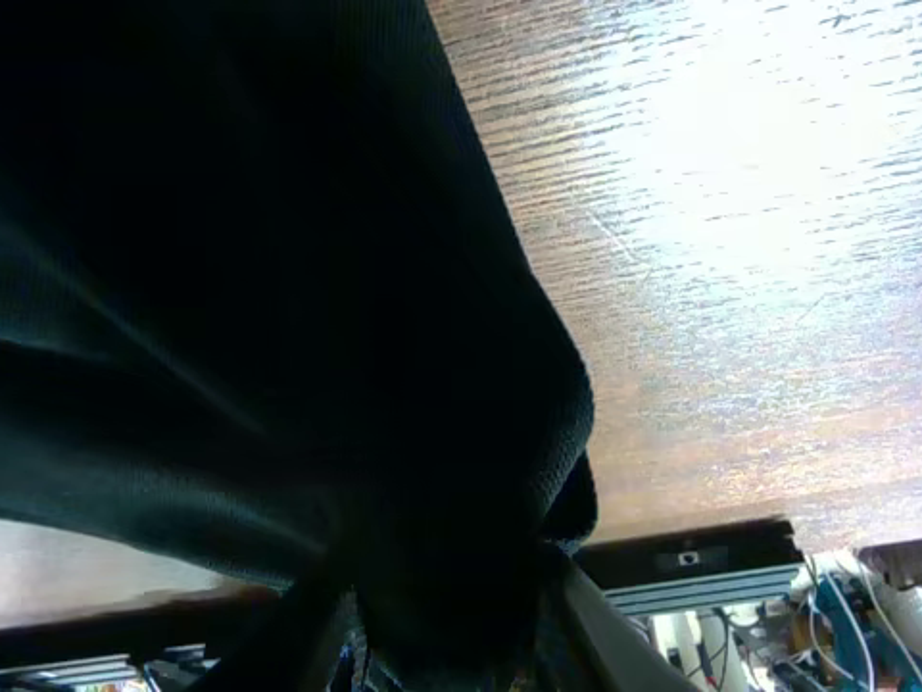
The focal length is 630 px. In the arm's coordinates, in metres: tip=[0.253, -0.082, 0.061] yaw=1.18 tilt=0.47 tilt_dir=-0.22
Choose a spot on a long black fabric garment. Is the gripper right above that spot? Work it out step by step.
Long black fabric garment: pixel (206, 348)
Spot straight below the gripper: (419, 251)
Gap right in the image ~ -0.049 m
Gap up in the image ~ -0.013 m
Image right, in the arm's axes = (cos(yaw), sin(yaw)) = (cos(1.18), sin(1.18)) = (0.381, 0.925)
Image up, in the arm's axes = (-sin(yaw), cos(yaw)) = (-0.925, 0.381)
Move = gap right * image right + gap up * image up = -0.049 * (0.381, 0.925) + (-0.013) * (-0.925, 0.381) = (-0.007, -0.050) m
Target = tip + move = (0.253, -0.082) + (-0.007, -0.050) = (0.246, -0.132) m
Length of the move = sqrt((-0.007)**2 + (-0.050)**2) = 0.050 m
Lined up (within 0.02 m)? 0.050 >= 0.02, so no
